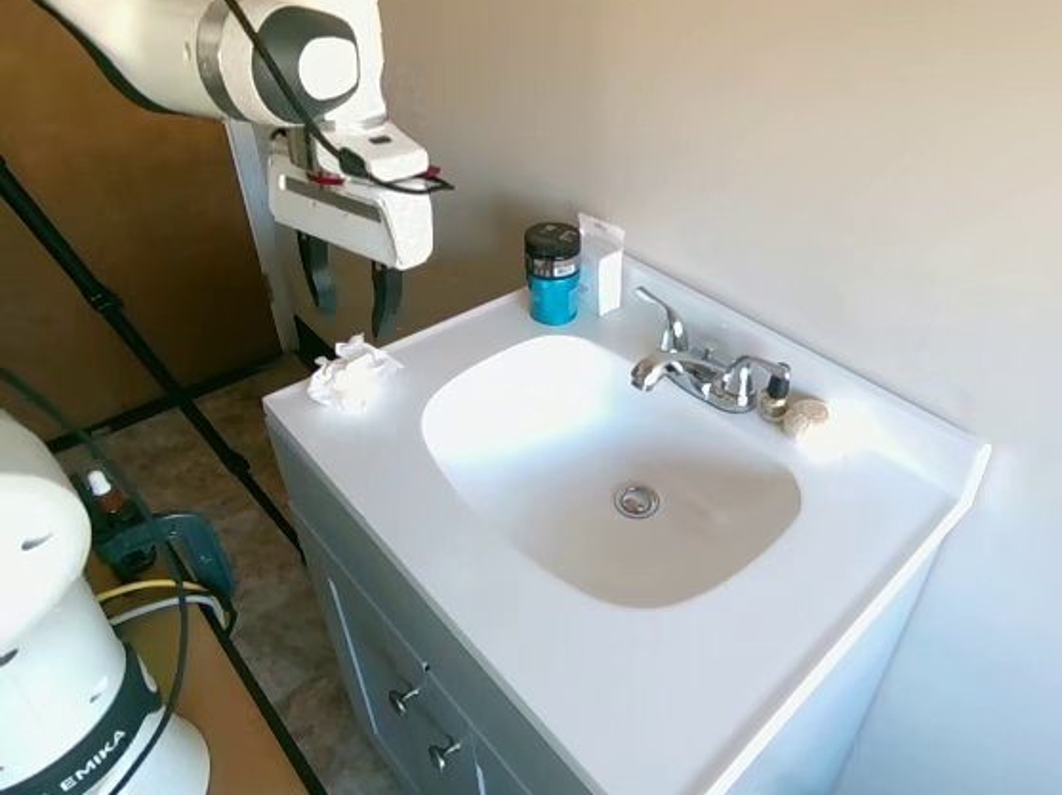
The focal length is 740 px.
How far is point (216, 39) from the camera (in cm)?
52.3
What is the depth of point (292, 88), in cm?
53.9
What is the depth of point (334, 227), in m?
0.70
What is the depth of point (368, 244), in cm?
67.9
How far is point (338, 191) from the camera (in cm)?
68.3
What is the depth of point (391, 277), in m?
0.70
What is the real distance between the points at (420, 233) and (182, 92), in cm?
20.7
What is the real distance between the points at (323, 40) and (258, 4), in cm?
4.7
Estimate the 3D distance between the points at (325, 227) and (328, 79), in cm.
18.0
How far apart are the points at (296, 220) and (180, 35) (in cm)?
22.4
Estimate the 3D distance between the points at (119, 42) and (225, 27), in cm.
8.5
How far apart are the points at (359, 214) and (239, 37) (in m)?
0.18
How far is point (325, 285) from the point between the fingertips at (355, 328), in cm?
5.5
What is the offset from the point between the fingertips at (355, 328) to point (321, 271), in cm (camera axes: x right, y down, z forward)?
-3.2, -5.8, -1.0
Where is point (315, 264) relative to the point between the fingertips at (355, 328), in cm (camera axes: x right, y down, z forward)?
-3.5, -6.5, -1.7
